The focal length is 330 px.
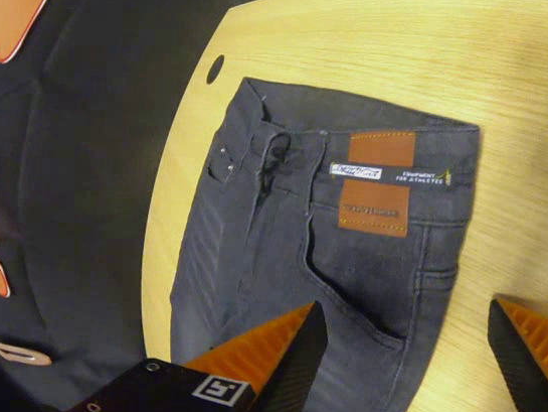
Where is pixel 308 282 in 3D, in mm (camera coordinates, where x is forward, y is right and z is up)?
(213, 20, -58)

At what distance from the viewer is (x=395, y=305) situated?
0.16 meters

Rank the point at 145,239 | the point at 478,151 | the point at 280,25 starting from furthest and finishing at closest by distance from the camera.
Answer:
the point at 145,239 > the point at 280,25 > the point at 478,151

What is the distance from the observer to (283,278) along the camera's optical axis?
0.775ft

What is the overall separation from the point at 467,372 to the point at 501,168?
128 millimetres

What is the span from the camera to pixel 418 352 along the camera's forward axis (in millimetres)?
150

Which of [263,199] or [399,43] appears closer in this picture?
[399,43]

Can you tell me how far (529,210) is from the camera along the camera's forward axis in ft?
0.37

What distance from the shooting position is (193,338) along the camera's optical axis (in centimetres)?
42.0

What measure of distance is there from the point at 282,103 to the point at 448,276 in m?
0.22

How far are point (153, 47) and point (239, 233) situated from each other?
0.47 metres

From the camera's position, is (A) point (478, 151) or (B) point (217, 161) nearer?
(A) point (478, 151)

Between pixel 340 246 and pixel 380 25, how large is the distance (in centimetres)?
19.3

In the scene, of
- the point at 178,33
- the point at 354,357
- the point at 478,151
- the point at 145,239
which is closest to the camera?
the point at 478,151

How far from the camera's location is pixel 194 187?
17.68 inches

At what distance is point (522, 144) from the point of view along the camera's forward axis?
0.12m

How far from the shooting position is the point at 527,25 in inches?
4.45

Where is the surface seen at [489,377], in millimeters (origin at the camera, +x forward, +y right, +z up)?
(120, 99, -109)

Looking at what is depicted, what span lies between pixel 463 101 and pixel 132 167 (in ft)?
2.12

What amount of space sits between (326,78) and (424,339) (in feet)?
0.76

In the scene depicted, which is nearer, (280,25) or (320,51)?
(320,51)

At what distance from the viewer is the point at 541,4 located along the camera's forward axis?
103 millimetres

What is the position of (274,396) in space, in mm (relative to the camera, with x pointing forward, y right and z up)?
(88, -7, -68)
